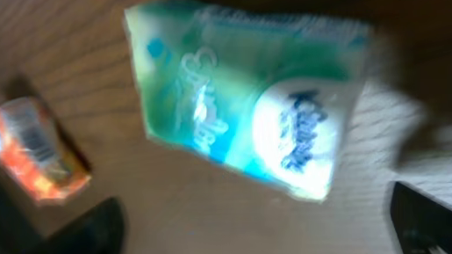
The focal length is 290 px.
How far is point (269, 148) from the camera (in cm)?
8.1
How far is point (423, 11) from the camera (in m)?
0.078
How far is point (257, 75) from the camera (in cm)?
7.4
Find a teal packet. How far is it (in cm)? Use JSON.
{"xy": [248, 77], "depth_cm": 7.5}
